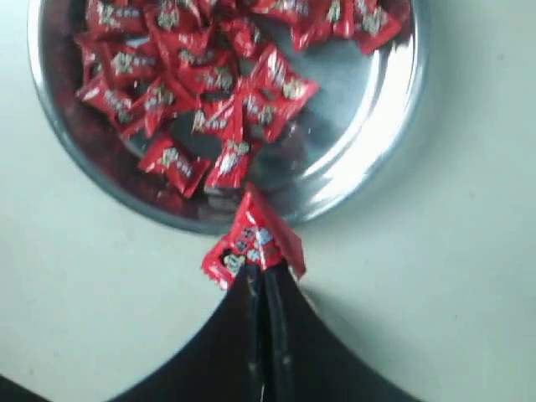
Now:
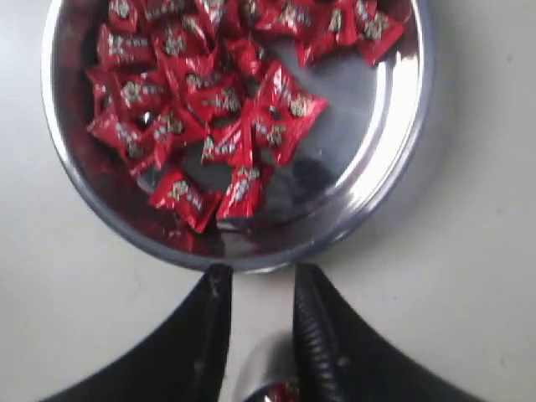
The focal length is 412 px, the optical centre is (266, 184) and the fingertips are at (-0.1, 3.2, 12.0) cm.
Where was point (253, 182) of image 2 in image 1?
[242, 156]
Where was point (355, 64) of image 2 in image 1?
[350, 53]
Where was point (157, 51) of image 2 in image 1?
[148, 24]
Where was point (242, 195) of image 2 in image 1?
[231, 167]
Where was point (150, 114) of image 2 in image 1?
[140, 83]
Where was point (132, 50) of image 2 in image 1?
[123, 21]
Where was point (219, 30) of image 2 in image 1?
[214, 9]
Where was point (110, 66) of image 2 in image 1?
[100, 35]
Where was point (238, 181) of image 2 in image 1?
[227, 154]
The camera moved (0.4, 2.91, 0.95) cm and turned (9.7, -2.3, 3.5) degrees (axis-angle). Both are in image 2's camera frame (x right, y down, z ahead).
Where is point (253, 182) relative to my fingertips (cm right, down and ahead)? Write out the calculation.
Same point in image 1: (242, 156)
Lens distortion: small
Without the rotation = (242, 156) rotated by (-9.7, 2.3, -3.5) degrees = (259, 227)
Parallax in y = 227 - 182 = 45 px
Pixels from centre = 227 - 184 = 43 px
Depth = (focal length × move down - pixels from centre × move ahead) / parallax = (412 × 2.91 - 43 × 0.95) / 45 = (1198.92 - 40.85) / 45 = 1158.07 / 45 = 25.7 cm
Right of the camera = (x - centre x) × depth / focal length = (253 - 266) × 25.7 / 412 = -0.8 cm
Down from the camera = (y - centre y) × depth / focal length = (182 - 184) × 25.7 / 412 = -0.1 cm
Offset = (right, down, depth) - fingertips = (-0.8, -0.1, 25.7) - (-0.1, 3.2, 12.0) = (-0.7, -3.3, 13.7) cm
Is that point where the fingertips would close? no
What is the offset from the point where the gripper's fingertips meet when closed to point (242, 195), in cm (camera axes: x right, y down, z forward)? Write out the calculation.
Same point in image 1: (231, 167)
Lens distortion: small
Without the rotation = (231, 167) rotated by (-9.7, 2.3, -3.5) degrees = (249, 239)
Parallax in y = 239 - 195 = 44 px
Pixels from centre = 239 - 184 = 55 px
Depth = (focal length × move down - pixels from centre × move ahead) / parallax = (412 × 2.91 - 55 × 0.95) / 44 = (1198.92 - 52.25) / 44 = 1146.67 / 44 = 26.1 cm
Right of the camera = (x - centre x) × depth / focal length = (242 - 266) × 26.1 / 412 = -1.5 cm
Down from the camera = (y - centre y) × depth / focal length = (195 - 184) × 26.1 / 412 = 0.7 cm
Offset = (right, down, depth) - fingertips = (-1.5, 0.7, 26.1) - (-0.1, 3.2, 12.0) = (-1.4, -2.5, 14.1) cm
Is that point where the fingertips would close? no
